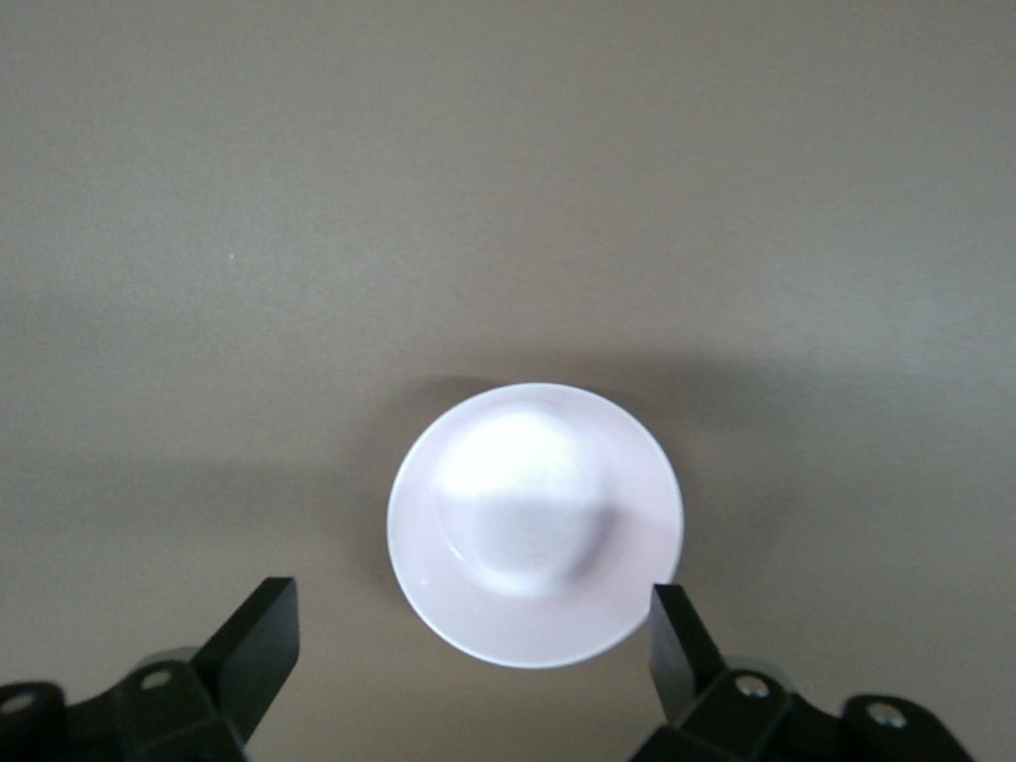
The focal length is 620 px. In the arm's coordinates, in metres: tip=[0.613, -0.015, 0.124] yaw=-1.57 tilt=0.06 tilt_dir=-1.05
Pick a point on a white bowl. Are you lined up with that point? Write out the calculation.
White bowl: at (537, 511)
Spot straight below the gripper: (478, 508)
Offset right in the image ≈ 0.028 m
Offset up in the image ≈ -0.003 m
Image right, in the arm's axes = (cos(yaw), sin(yaw)) = (cos(-1.57), sin(-1.57)) = (0.001, -1.000)
Image up, in the arm's axes = (-sin(yaw), cos(yaw)) = (1.000, 0.001)
Move = offset right × image right + offset up × image up = 0.028 × (0.001, -1.000) + (-0.003) × (1.000, 0.001) = (-0.003, -0.028) m
Goal = tip + move = (0.613, -0.015) + (-0.003, -0.028) = (0.610, -0.043) m
Distance to move = √((-0.003)² + (-0.028)²) = 0.028 m
Lined up (within 0.02 m)? 0.028 ≥ 0.02, so no
